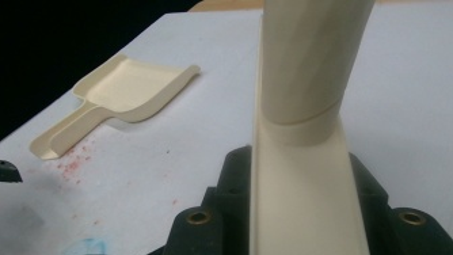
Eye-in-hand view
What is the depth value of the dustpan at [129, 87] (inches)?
15.2in
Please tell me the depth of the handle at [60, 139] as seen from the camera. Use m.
0.320m
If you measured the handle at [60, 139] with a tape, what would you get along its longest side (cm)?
8.5cm
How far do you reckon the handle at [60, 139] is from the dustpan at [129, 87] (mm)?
108mm
